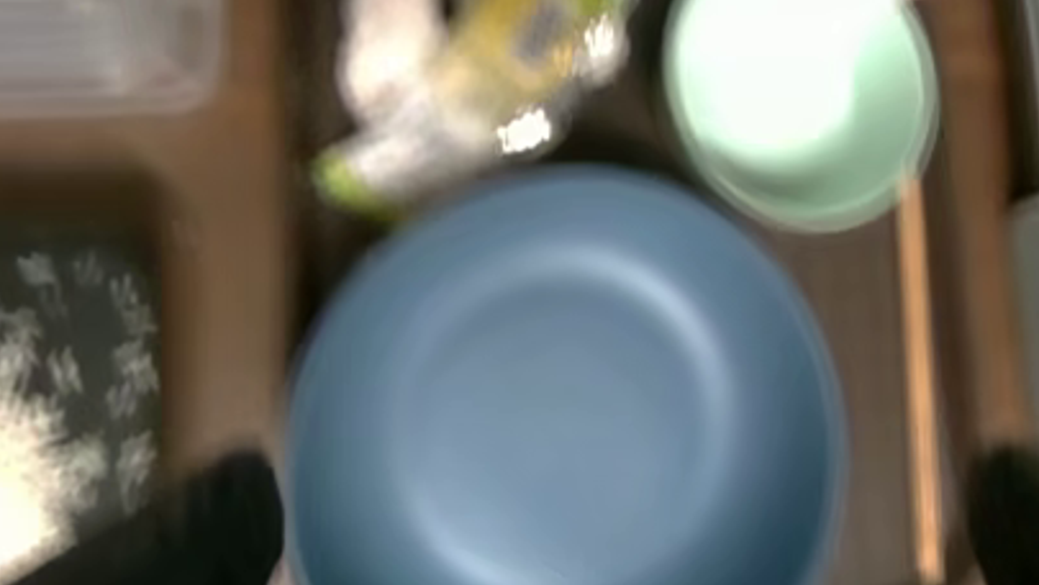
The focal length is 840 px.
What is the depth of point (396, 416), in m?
0.32
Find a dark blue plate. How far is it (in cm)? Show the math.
Location: (570, 457)
Opposite edges: (293, 409), (840, 409)
Size in pixels = 840 - 293 = 547 px
Real size: about 19.9 cm
Depth = focal length * real size / size in pixels = 840 * 19.9 / 547 = 30.6 cm
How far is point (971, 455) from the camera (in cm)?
39.0
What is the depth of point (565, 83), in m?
0.32
